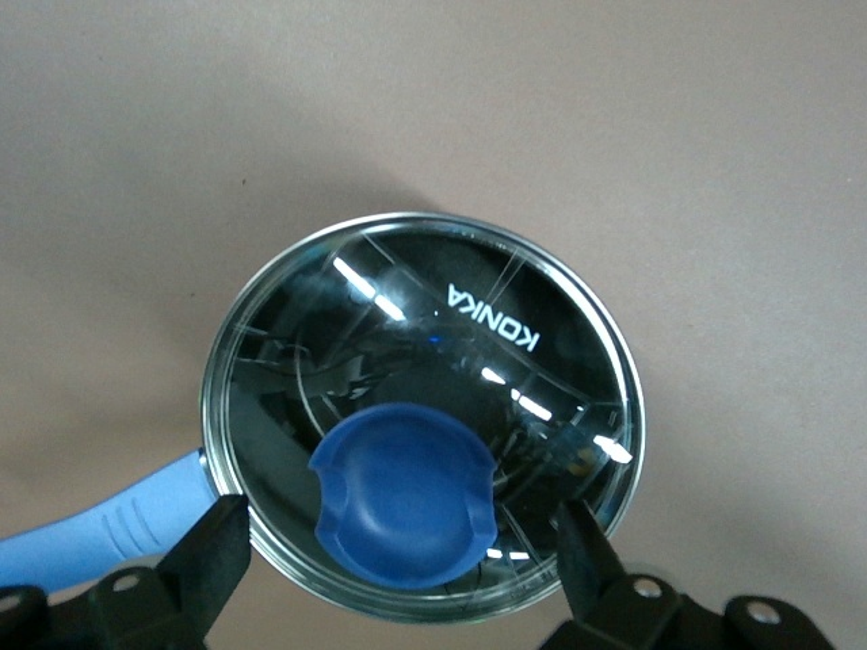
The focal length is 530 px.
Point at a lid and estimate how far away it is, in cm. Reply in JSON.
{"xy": [443, 314], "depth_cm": 20.5}
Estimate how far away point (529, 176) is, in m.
0.26
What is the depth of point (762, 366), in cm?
27.5
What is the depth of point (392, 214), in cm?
18.3
